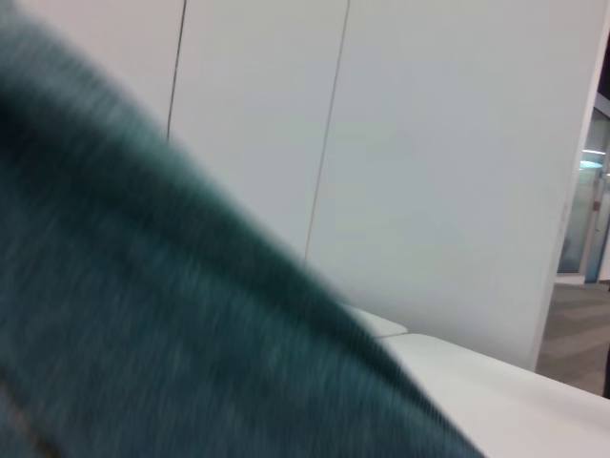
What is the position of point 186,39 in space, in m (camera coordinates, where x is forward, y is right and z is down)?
(1.182, -0.228, -0.390)

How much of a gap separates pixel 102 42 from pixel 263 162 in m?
0.362

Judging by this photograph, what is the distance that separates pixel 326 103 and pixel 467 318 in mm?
424

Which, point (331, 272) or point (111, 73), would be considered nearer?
point (331, 272)

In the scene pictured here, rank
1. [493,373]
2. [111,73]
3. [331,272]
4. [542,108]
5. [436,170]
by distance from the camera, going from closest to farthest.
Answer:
[493,373]
[542,108]
[436,170]
[331,272]
[111,73]

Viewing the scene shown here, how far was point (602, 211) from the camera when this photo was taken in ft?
13.104

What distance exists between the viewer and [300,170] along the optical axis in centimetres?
100.4

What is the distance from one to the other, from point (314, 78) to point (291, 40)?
9.2 cm

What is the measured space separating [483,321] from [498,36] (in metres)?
0.385

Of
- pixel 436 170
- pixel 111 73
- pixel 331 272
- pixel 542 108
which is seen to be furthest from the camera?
pixel 111 73

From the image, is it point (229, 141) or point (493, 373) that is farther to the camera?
point (229, 141)

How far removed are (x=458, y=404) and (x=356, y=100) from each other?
55.8cm

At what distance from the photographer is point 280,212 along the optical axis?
1.027 m

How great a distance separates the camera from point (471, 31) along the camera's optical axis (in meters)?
0.821

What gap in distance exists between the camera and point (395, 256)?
869 millimetres

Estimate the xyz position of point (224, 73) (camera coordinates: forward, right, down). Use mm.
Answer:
(1121, -144, -305)

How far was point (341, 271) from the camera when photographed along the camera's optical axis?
93.3 centimetres

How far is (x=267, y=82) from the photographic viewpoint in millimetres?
1059

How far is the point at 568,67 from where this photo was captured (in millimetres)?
739

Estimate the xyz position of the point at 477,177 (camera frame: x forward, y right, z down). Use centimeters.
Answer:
(79.8, 24.5, -7.4)

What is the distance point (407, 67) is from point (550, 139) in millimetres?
246

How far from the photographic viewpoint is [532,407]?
54.0cm

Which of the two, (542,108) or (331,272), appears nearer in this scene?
(542,108)
